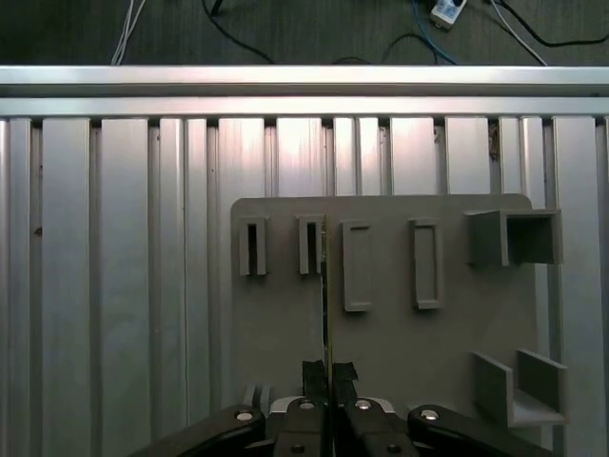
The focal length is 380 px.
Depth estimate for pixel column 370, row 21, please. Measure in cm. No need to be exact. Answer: Estimated at 114 cm.
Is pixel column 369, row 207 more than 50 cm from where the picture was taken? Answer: no
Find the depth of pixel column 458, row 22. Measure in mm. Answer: Somewhere near 1150 mm.
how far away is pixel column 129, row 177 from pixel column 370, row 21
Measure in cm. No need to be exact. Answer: roughly 112 cm
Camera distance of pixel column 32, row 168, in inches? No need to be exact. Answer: It's 10 in away.
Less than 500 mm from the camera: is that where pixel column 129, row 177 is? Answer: yes
